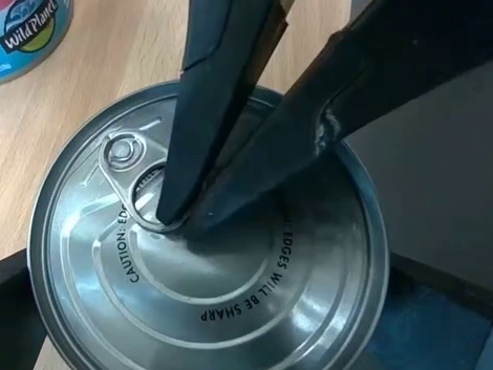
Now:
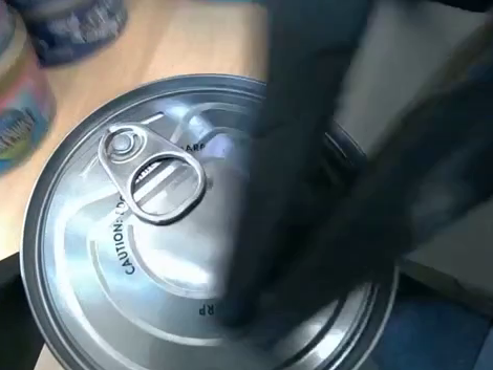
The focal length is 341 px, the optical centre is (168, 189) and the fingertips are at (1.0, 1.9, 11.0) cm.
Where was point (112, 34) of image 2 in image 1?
out of view
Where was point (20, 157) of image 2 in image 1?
[45, 49]
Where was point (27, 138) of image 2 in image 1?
[51, 27]
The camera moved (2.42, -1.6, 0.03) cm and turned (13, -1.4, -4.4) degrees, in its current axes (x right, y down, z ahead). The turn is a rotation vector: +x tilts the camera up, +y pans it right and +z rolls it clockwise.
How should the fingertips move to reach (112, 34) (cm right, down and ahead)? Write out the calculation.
Match in image 1: out of view, so can't triangulate
Depth by eye: about 20.0 cm
Right of the camera = (x - centre x) * depth / focal length = (112 - 168) * 20.0 / 341 = -3.3 cm
Down from the camera = (y - centre y) * depth / focal length = (34 - 189) * 20.0 / 341 = -9.1 cm
From the fingertips = (right, down, depth) - fingertips = (-3.3, -9.1, 20.0) - (1.0, 1.9, 11.0) = (-4.3, -11.0, 9.0) cm
Between the fingers? no
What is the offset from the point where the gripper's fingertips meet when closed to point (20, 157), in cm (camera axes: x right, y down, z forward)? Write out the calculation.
Match in image 1: (45, 49)
Lens distortion: small
Without the rotation = (45, 49) rotated by (-13, 1.4, 4.4) degrees = (69, 126)
Shift in x = 69 - 20 = 49 px
Pixels from centre = 69 - 168 = -99 px
Depth = (focal length * move right - pixels from centre * move ahead) / shift = (341 * 2.42 - (-99) * 0.03) / 49 = (825.22 - (-2.97)) / 49 = 828.19 / 49 = 16.9 cm
Right of the camera = (x - centre x) * depth / focal length = (20 - 168) * 16.9 / 341 = -7.3 cm
Down from the camera = (y - centre y) * depth / focal length = (157 - 189) * 16.9 / 341 = -1.6 cm
From the fingertips = (right, down, depth) - fingertips = (-7.3, -1.6, 16.9) - (1.0, 1.9, 11.0) = (-8.3, -3.5, 5.9) cm
Between the fingers? no
